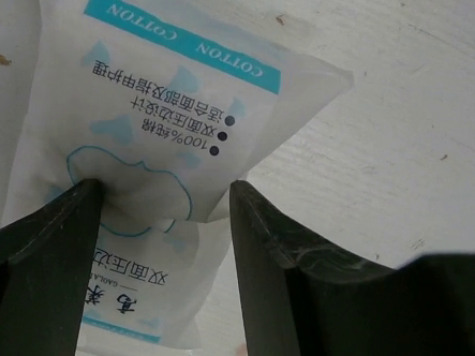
Query: Is the white-and-blue cotton pack at x=159, y=102 at a distance of less than 7.8 centimetres from the tips of the gripper fingers?
Result: Yes
